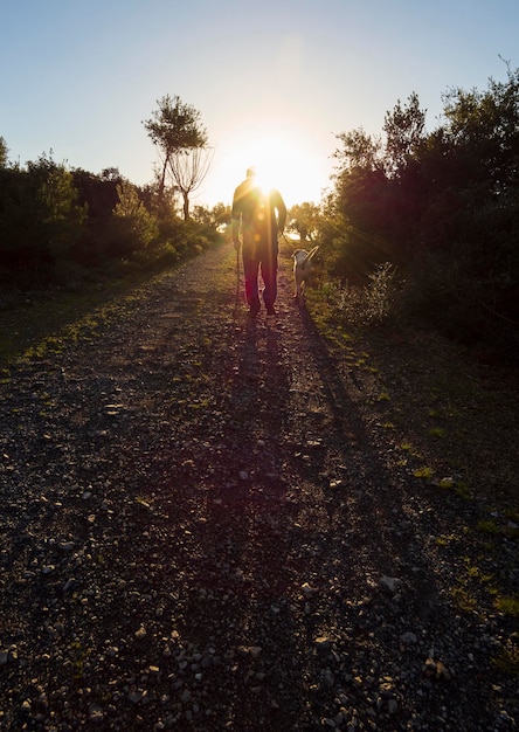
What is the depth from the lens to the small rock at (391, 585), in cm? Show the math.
Opposite edges: (379, 581), (400, 586)
True span across the line of sight: about 14.7 cm
Apparent span = sqrt((400 - 379)^2 + (586 - 581)^2) = 22 px
Focal length: about 430 px
Distance = focal length * true span / apparent span = 430 * 14.7 / 22 = 287.3 cm
